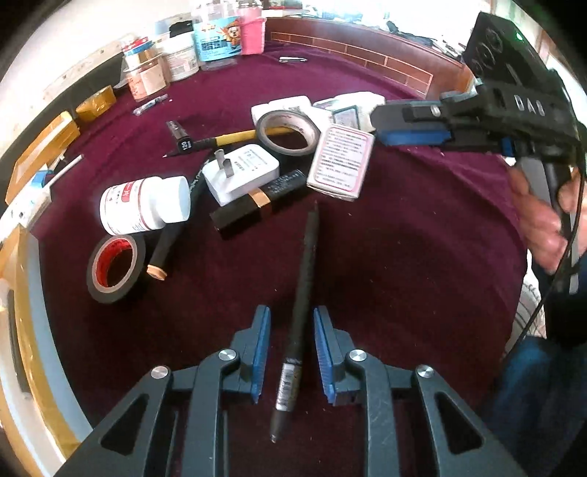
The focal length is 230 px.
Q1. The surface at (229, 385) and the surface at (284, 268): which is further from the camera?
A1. the surface at (284, 268)

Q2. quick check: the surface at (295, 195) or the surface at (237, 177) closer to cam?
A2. the surface at (237, 177)

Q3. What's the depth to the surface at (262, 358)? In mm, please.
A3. approx. 85 millimetres

